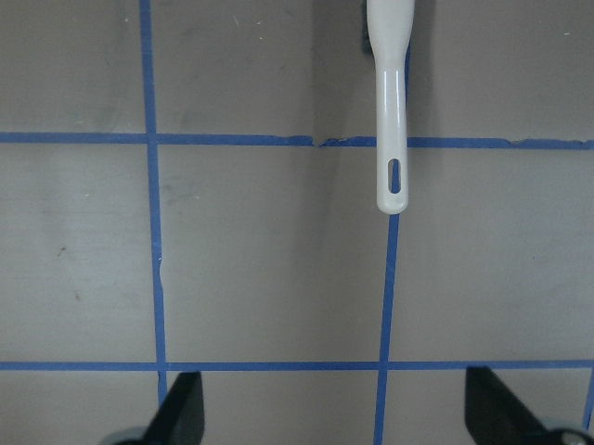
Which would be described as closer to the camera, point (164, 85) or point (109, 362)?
point (164, 85)

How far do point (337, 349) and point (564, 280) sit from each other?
25.2 centimetres

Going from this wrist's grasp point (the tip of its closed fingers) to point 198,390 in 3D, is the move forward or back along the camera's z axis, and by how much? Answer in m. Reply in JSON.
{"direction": "back", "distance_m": 0.021}

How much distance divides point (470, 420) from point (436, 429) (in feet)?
1.311

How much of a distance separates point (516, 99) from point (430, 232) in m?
0.150

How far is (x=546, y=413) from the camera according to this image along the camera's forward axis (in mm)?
489

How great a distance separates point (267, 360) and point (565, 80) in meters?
0.409

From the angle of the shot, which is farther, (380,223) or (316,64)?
(380,223)

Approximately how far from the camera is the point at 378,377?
0.473m

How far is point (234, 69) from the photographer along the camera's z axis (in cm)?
39.9

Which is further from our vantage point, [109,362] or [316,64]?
[109,362]

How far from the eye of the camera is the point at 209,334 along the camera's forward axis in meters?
0.456

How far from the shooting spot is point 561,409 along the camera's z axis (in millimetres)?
489

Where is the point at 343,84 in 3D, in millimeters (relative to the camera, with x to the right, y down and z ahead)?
(43, -131, 405)

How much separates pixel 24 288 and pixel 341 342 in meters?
0.333

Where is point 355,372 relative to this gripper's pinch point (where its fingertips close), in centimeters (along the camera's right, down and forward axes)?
(5.0, 10.4, 31.0)

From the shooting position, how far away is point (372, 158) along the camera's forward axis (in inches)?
16.56

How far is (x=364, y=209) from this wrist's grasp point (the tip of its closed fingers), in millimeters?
286

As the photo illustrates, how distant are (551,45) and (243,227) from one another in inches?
13.38

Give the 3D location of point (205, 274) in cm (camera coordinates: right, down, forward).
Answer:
(-9.5, 5.2, 44.2)

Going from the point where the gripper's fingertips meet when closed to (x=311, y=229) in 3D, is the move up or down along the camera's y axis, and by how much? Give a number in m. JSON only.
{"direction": "up", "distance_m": 0.052}

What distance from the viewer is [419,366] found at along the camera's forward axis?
472mm

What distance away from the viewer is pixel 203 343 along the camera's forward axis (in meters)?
0.458

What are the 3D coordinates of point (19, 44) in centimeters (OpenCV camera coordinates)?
(-25.3, -16.3, 38.8)

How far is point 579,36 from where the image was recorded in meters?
0.400
